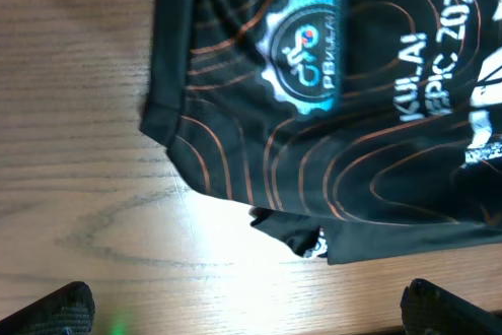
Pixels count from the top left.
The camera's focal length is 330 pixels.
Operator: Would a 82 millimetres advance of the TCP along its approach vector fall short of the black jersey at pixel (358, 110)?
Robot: Yes
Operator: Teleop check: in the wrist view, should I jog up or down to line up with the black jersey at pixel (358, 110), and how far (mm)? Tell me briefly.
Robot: Just 29 millimetres up.
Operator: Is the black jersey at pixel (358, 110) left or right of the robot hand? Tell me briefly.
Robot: Right, that's it.
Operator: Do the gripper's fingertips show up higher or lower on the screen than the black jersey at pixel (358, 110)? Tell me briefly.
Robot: In the 2D image, the gripper's fingertips appear lower than the black jersey at pixel (358, 110).
